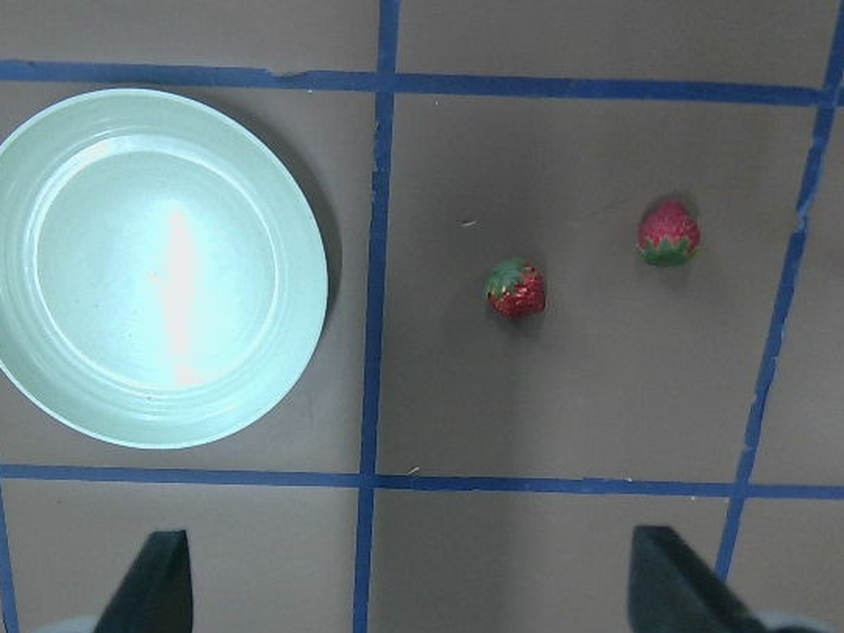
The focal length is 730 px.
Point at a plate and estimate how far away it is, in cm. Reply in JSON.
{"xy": [144, 261], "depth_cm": 41.6}
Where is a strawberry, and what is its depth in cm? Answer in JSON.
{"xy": [516, 285], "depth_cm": 40.1}
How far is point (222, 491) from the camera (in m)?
0.469
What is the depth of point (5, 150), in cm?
37.7
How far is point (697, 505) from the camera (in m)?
0.472
